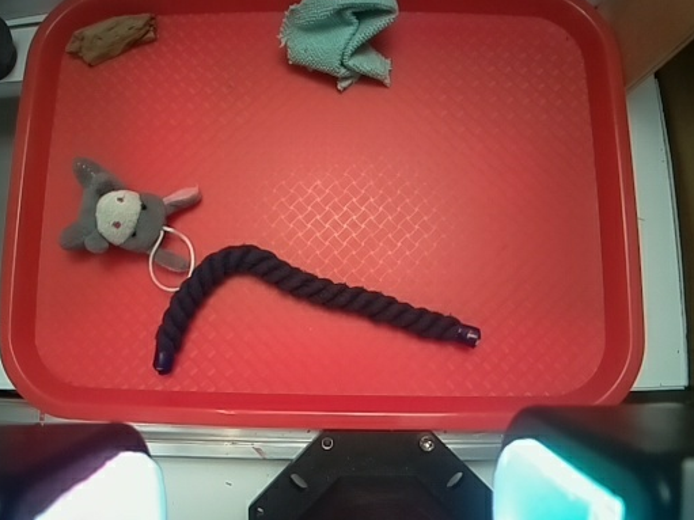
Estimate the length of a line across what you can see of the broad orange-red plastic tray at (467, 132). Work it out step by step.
Physical size ~ 42.5 cm
Edges: (10, 202), (634, 202)
Apparent size = 634 - 10 = 624 px
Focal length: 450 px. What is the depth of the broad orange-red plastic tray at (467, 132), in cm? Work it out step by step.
Distance from the camera = focal length * physical size / apparent size = 450 * 42.5 / 624 = 30.6 cm
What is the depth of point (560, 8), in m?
0.300
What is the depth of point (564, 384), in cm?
28.8
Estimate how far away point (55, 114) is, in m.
0.318
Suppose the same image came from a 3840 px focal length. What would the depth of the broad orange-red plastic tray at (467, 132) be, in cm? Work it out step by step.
Distance from the camera = focal length * physical size / apparent size = 3840 * 42.5 / 624 = 261.5 cm
